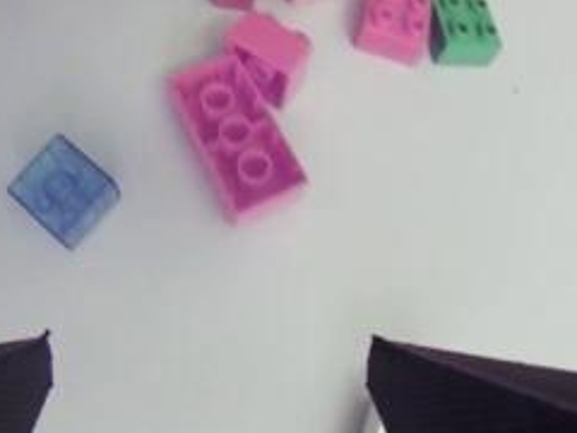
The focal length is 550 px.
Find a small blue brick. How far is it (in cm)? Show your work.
Location: (63, 188)
Endpoints: (39, 220), (90, 162)
Apparent size = sqrt((90 - 39)**2 + (220 - 162)**2) = 77 px
Physical size ~ 3.0 cm
Depth = focal length * physical size / apparent size = 550 * 3.0 / 77 = 21.4 cm
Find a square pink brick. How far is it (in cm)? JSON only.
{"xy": [246, 155], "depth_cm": 21.0}
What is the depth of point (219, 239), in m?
0.221
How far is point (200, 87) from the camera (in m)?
0.225
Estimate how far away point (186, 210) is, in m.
0.224
